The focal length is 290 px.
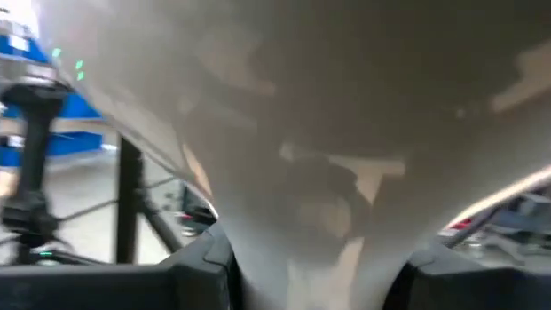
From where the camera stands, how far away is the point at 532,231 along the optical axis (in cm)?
288.5

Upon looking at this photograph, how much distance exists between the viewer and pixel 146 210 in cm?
52.5

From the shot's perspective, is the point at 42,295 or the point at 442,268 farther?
the point at 442,268

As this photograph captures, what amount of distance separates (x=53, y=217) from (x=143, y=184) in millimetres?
261

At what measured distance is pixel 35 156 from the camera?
1.865 feet

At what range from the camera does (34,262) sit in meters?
0.594

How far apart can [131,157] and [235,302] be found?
1.677 feet

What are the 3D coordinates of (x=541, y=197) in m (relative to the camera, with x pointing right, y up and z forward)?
(2.762, -0.442, 2.945)

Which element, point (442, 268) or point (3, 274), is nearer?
point (3, 274)

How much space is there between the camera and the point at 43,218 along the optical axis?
1.915 ft

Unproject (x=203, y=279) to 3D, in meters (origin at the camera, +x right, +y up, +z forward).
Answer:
(-0.011, -0.019, 0.044)

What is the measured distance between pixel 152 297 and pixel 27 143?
71.6cm

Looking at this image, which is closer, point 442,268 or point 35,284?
point 35,284

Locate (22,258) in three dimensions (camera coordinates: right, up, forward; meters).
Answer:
(-0.523, -0.215, 0.581)

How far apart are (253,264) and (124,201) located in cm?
53.6

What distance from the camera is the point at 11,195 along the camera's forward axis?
0.563 meters

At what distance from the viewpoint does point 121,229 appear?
0.531 meters

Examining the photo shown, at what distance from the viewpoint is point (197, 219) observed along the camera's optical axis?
2470 mm

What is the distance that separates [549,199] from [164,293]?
405.1 centimetres

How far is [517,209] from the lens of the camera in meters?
3.065
